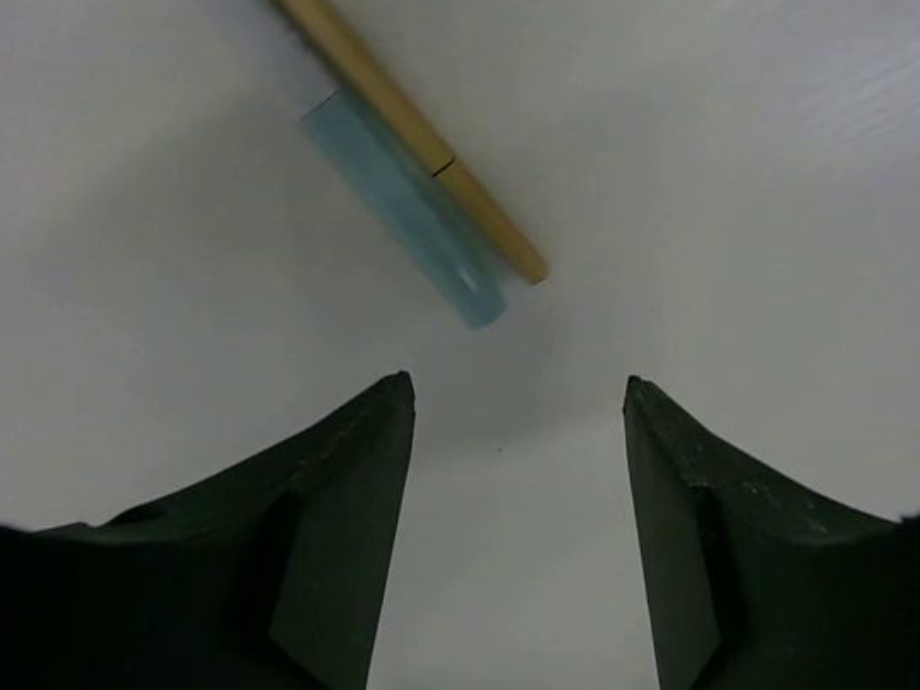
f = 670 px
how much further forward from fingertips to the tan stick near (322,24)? around 6.5 cm
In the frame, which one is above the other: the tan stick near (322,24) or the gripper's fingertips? the tan stick near (322,24)
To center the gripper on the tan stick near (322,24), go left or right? left
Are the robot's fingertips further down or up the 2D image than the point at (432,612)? up
